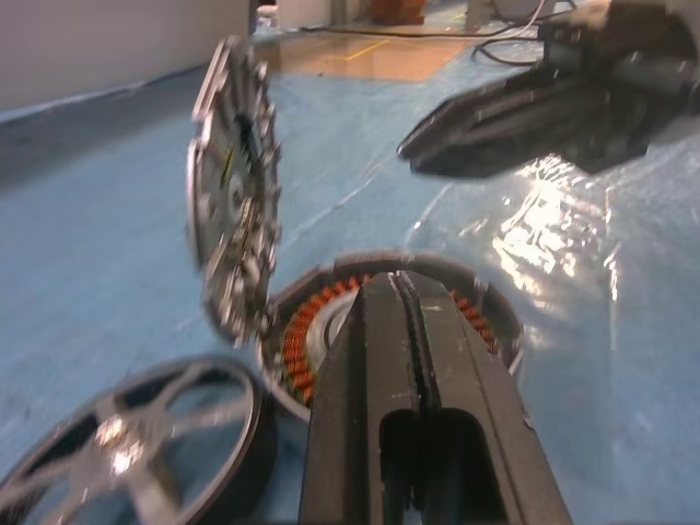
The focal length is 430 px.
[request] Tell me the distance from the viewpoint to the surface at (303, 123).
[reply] About 456 mm.
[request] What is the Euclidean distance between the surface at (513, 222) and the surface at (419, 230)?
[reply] The distance is about 61 mm.
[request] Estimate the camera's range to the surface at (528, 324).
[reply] 199 mm, roughly.
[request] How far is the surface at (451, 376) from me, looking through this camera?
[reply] It's roughly 64 mm from the lens.
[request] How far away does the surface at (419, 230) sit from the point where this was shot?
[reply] Looks like 271 mm.
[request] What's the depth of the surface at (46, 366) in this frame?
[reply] I'd estimate 190 mm.
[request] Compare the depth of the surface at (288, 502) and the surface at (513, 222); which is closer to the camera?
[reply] Pretty sure it's the surface at (288, 502).
